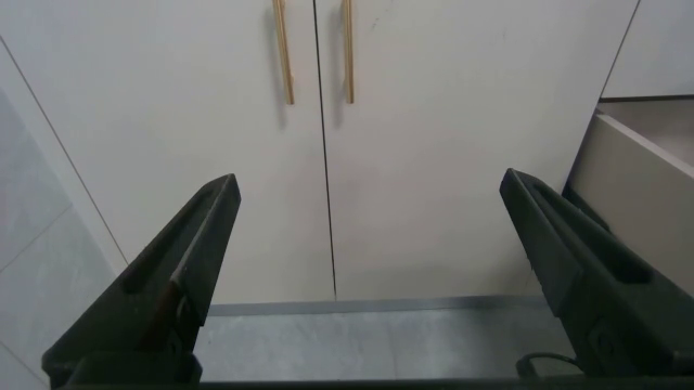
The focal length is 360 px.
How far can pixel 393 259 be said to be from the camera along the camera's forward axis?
70.2 cm

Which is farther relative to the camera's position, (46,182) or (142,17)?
(46,182)

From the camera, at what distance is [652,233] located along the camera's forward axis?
18.11 inches

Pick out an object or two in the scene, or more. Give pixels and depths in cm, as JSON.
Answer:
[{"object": "cabinet doors", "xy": [455, 161], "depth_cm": 57.1}]

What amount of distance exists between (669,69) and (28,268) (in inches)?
38.44

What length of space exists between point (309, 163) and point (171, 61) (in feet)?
0.78

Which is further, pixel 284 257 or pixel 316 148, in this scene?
pixel 284 257

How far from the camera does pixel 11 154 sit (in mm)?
499

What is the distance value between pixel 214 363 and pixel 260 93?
23.84 inches

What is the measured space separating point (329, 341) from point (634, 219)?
61.9 cm

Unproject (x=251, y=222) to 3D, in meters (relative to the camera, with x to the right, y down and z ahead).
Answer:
(-0.174, 0.042, 0.636)

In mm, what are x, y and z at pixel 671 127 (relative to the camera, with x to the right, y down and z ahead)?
(504, -112, 543)

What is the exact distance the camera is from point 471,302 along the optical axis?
2.736ft

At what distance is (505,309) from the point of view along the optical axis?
84.9 cm

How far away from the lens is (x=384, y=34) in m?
0.45

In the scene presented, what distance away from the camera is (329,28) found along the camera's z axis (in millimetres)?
449

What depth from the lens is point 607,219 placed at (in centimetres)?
53.8
